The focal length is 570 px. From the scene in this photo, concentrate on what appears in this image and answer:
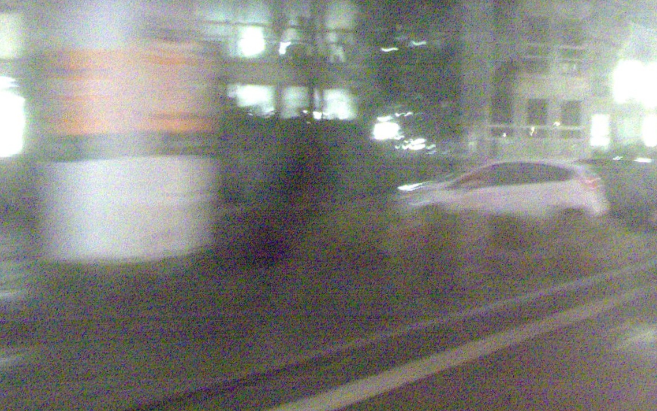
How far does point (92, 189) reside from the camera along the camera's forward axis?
19.1 ft

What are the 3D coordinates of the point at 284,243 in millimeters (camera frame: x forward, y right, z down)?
(7856, -581, 478)

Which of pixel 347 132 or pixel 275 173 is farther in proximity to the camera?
pixel 347 132

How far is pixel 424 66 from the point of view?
14148 mm

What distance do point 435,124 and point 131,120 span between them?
1021cm

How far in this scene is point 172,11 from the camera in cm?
584

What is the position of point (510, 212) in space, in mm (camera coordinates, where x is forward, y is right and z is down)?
(8749, 2797, 102)

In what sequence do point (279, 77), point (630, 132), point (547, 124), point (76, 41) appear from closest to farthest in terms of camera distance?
point (76, 41) < point (279, 77) < point (547, 124) < point (630, 132)

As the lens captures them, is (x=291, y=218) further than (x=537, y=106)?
No

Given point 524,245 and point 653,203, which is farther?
point 653,203

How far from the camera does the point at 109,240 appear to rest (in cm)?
582

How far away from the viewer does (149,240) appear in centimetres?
590

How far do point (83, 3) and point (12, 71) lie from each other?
486cm

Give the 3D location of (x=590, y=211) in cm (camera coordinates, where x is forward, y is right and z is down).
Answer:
(888, 411, 10)

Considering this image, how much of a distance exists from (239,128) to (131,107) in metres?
6.49

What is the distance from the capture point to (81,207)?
5.89 metres

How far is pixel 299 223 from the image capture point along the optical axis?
26.4ft

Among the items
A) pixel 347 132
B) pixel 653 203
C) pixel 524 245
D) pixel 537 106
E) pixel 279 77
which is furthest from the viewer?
pixel 537 106

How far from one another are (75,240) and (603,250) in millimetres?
6605

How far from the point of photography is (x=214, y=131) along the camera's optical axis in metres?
12.1

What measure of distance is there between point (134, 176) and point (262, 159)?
22.6 feet

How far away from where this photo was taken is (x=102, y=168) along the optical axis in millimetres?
5759

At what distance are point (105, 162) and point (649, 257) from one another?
7.57m
